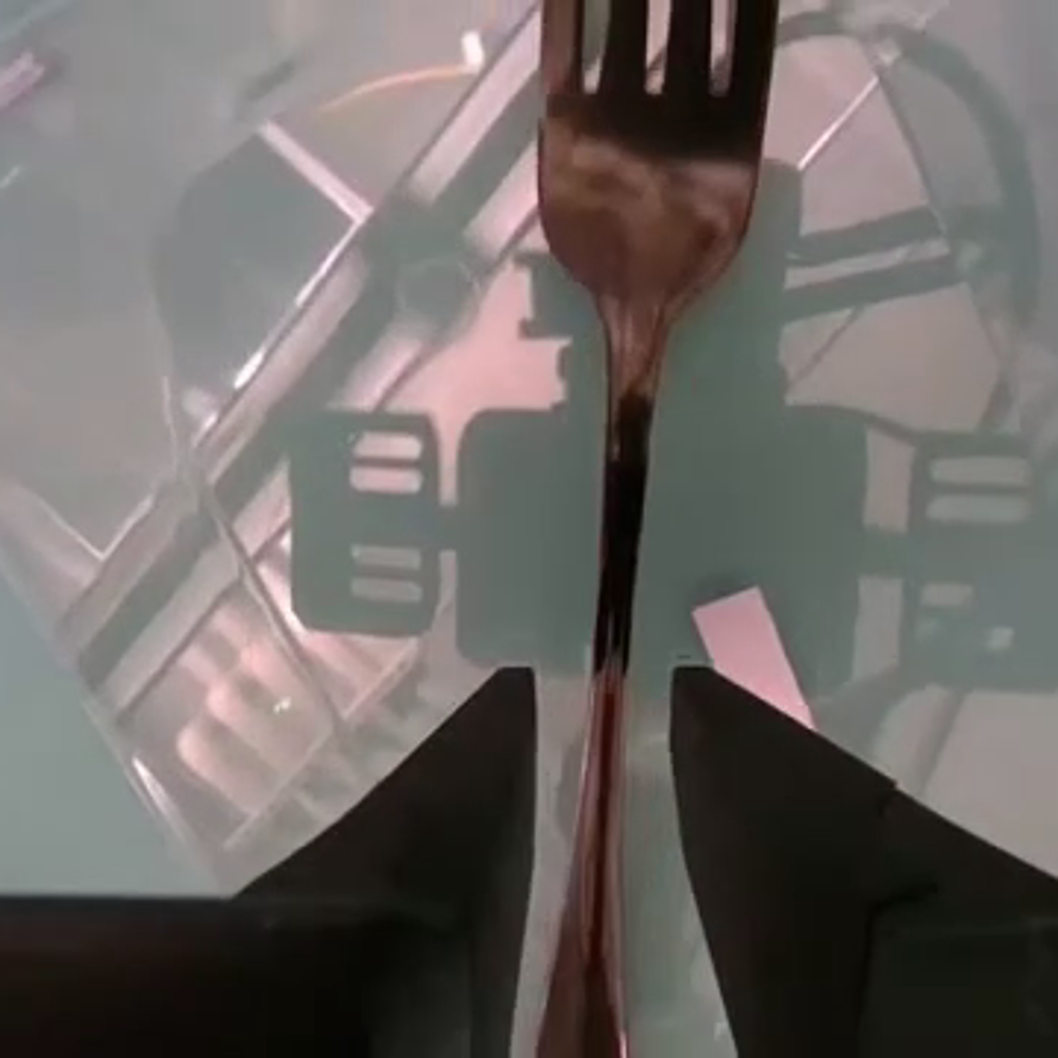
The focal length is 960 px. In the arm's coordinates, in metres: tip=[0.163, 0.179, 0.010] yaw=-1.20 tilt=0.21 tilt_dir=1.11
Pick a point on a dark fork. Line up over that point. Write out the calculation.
Dark fork: at (650, 177)
Spot straight below the gripper: (605, 659)
Gap right in the image ~ 0.005 m
Gap up in the image ~ 0.059 m
Image right, in the arm's axes = (cos(yaw), sin(yaw)) = (cos(-1.20), sin(-1.20)) = (0.362, -0.932)
Image up, in the arm's axes = (-sin(yaw), cos(yaw)) = (0.932, 0.362)
Move = gap right * image right + gap up * image up = 0.005 * (0.362, -0.932) + 0.059 * (0.932, 0.362) = (0.057, 0.017) m
Goal = tip + move = (0.163, 0.179) + (0.057, 0.017) = (0.220, 0.196) m
Distance to move = sqrt(0.057**2 + 0.017**2) = 0.059 m
Lined up before the move (within 0.02 m)? 0.059 >= 0.02, so no
